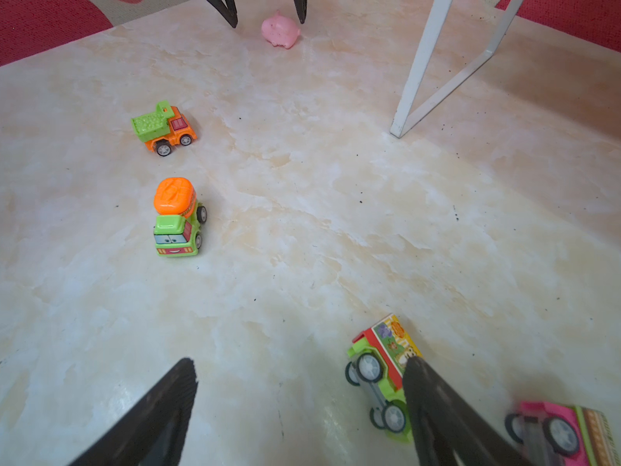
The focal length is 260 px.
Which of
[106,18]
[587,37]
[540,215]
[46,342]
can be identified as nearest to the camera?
[46,342]

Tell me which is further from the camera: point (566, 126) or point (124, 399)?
point (566, 126)

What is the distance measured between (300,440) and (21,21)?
599 mm

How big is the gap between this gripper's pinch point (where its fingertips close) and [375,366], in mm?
61

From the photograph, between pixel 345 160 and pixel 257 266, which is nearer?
pixel 257 266

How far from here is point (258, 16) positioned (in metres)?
0.384

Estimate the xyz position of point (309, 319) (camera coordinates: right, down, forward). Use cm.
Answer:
(-0.1, 5.4, 18.0)

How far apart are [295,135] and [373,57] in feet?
0.548

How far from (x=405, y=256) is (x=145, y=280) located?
196 millimetres

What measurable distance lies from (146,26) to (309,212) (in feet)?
1.299

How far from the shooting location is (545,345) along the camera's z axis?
17.6 centimetres

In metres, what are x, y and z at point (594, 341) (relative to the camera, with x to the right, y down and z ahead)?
(0.181, 0.065, 0.178)

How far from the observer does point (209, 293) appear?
0.187 meters

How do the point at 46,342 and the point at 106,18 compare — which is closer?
the point at 46,342

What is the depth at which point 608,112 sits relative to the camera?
0.931ft

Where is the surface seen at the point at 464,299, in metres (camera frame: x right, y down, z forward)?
(0.107, 0.043, 0.189)

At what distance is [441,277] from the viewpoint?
7.71 inches

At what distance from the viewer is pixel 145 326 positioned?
0.175 m

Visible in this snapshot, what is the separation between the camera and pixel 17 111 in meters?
0.276

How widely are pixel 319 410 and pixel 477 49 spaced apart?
427mm

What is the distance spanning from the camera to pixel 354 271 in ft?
0.645

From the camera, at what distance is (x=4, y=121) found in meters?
0.267

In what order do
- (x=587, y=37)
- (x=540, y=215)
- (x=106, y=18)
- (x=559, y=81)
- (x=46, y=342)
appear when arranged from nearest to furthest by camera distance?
(x=46, y=342) < (x=540, y=215) < (x=559, y=81) < (x=587, y=37) < (x=106, y=18)

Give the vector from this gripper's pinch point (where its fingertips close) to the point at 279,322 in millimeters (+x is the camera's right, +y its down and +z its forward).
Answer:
(-16, 10, 82)

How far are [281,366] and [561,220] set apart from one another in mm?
244

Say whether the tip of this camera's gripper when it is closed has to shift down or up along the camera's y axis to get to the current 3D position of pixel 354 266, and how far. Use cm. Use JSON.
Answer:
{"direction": "up", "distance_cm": 2.3}

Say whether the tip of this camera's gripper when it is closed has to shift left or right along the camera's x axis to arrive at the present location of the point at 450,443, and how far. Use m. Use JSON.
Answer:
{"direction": "right", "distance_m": 0.041}
